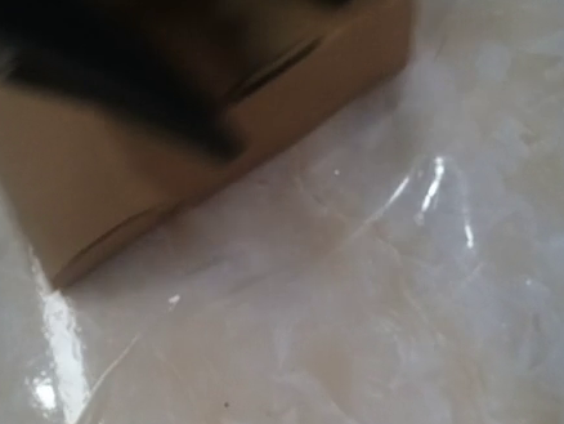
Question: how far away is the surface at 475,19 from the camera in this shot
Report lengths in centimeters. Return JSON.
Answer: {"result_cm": 24.8}

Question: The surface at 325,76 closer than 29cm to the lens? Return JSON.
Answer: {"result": true}

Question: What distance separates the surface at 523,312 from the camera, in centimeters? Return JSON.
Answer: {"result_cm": 21.7}

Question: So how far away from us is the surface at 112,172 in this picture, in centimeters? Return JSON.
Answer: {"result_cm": 20.4}

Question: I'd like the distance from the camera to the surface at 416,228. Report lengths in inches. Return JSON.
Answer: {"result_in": 9.1}

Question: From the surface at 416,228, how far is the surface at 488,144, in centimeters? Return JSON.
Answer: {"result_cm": 4.2}

